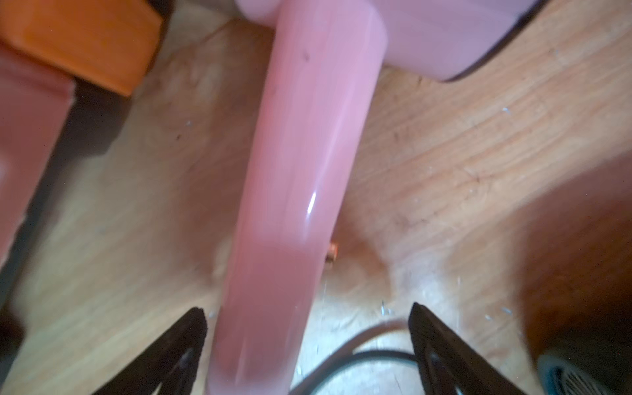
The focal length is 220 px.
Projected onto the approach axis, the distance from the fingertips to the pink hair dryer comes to 2.2cm.
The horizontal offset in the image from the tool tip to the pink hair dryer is 0.8cm to the right.
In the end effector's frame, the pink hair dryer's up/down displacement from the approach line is 9.7cm up.
